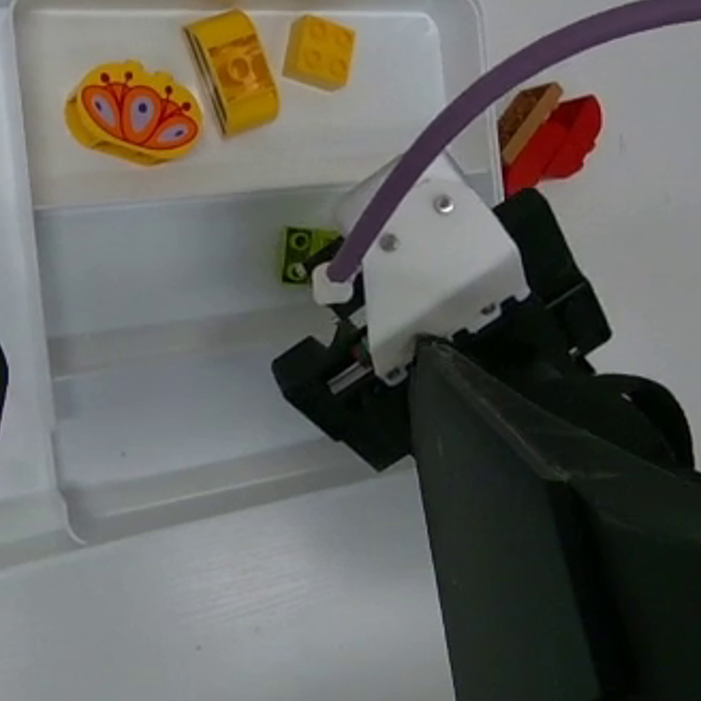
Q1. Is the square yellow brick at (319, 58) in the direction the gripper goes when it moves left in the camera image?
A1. no

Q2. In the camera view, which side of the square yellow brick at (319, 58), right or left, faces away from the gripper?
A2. right

